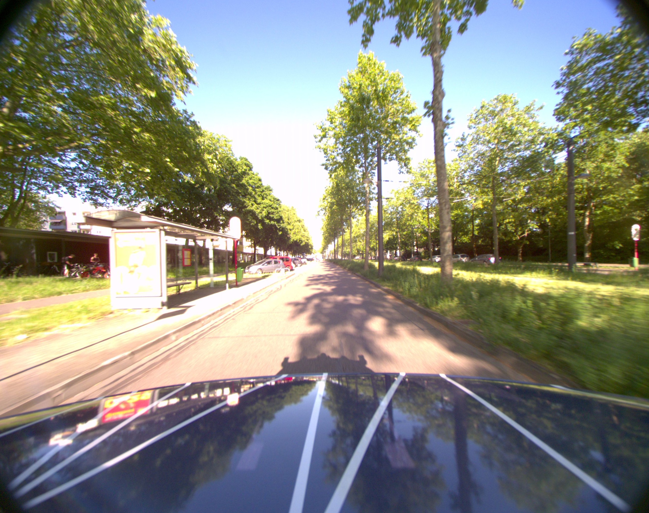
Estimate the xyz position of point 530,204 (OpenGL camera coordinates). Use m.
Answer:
(24.07, 6.39, -26.75)

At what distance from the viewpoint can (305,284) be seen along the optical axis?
48.0 feet

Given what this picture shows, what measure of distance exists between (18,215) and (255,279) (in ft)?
70.4

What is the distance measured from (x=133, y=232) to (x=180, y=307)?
2.61m

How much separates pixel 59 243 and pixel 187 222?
1159 cm

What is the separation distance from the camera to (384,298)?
8.69 m

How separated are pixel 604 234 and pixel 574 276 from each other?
2331 centimetres

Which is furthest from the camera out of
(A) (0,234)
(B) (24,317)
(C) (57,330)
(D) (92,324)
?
(A) (0,234)

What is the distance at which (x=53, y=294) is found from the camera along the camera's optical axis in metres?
8.98

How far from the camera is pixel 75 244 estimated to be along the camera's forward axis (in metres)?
22.1

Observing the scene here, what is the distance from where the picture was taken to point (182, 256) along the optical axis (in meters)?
9.55

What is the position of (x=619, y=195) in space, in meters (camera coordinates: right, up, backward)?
(27.77, 6.04, -21.59)

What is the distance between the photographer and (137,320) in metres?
5.84

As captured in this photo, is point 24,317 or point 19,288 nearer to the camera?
point 24,317

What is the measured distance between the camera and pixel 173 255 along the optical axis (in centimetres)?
900

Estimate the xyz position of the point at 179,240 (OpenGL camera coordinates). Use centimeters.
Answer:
(-594, 75, -928)

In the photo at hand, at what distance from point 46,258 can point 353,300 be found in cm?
2738

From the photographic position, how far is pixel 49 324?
508 centimetres

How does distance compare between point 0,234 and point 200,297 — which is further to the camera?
point 0,234

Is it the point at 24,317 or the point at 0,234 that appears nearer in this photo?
the point at 24,317

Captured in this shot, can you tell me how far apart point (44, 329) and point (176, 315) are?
7.74 ft

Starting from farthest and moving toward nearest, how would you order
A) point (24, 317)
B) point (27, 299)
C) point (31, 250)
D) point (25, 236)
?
point (31, 250) → point (25, 236) → point (27, 299) → point (24, 317)

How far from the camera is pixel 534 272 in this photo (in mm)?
14665
